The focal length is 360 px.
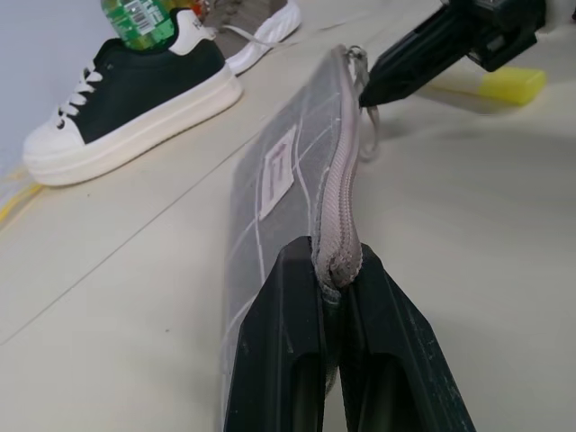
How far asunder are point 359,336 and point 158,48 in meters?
0.394

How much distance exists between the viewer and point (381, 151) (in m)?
0.254

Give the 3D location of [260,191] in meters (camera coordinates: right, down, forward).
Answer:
(-0.013, -0.013, 0.168)

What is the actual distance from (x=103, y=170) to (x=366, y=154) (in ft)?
0.940

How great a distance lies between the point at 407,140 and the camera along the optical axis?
0.835ft

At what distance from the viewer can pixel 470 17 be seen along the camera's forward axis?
0.620 feet

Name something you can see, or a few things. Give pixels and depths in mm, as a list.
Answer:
- highlighter (504, 84): 250 mm

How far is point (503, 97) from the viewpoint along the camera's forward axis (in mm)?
252

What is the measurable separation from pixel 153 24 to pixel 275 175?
0.303 m

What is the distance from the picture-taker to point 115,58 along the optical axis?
0.366 m

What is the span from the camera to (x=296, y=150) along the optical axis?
0.152 m

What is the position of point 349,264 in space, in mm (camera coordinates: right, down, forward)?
(12, 9, 71)

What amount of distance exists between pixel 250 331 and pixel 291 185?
0.080 meters

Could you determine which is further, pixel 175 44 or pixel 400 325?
pixel 175 44

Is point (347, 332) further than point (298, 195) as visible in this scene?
No

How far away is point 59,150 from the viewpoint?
373mm

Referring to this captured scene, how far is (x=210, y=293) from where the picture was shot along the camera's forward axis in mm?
203

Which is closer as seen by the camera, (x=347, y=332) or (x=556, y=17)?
(x=347, y=332)
